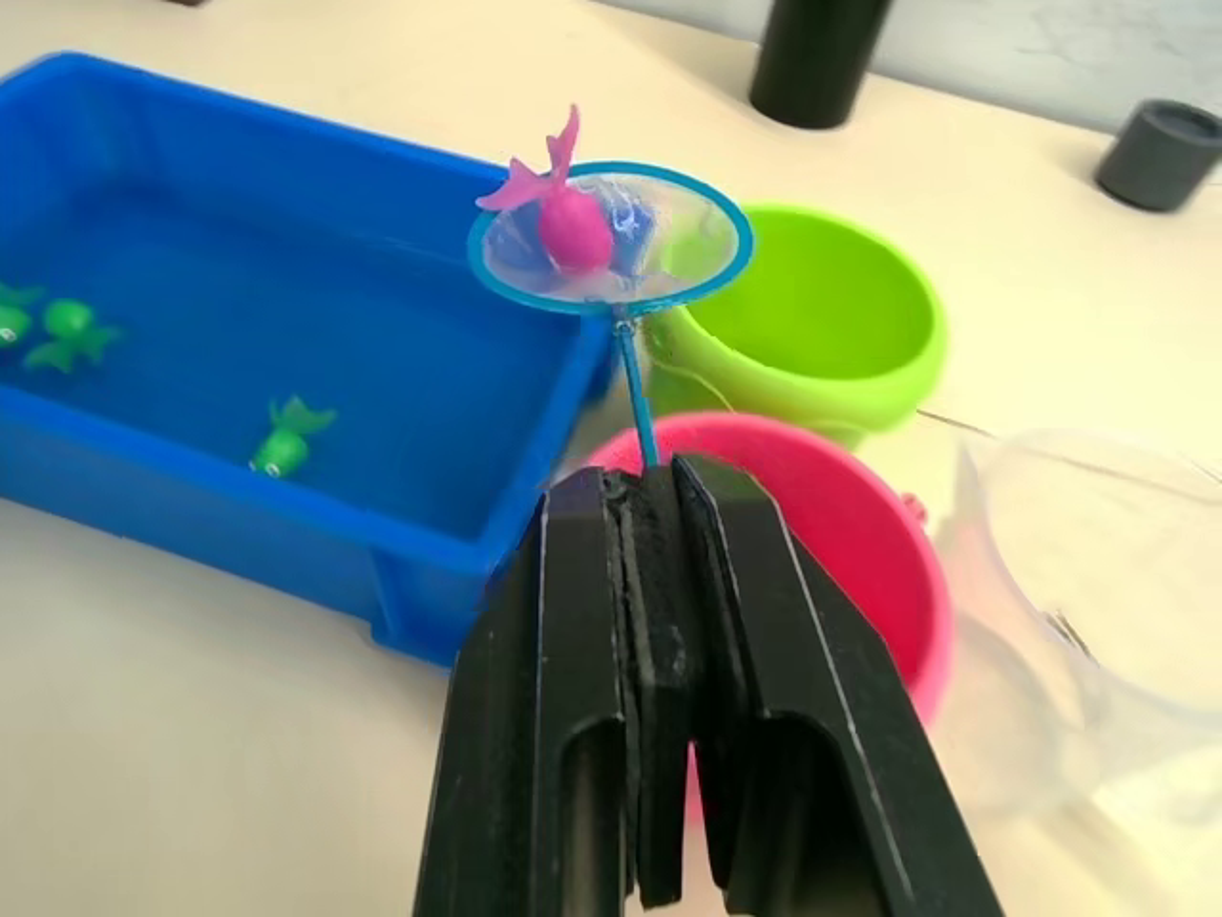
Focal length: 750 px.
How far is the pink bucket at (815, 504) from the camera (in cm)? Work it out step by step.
True span ≈ 9.3 cm
Edge pixels: (725, 412), (951, 643)
Span in the image = √((951 − 725)² + (643 − 412)²) = 323 px
Distance = focal length × true span / span in the image = 750 × 9.3 / 323 = 21.6 cm
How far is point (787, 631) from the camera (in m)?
0.06
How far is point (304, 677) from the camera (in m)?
0.24
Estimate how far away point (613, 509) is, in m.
0.08
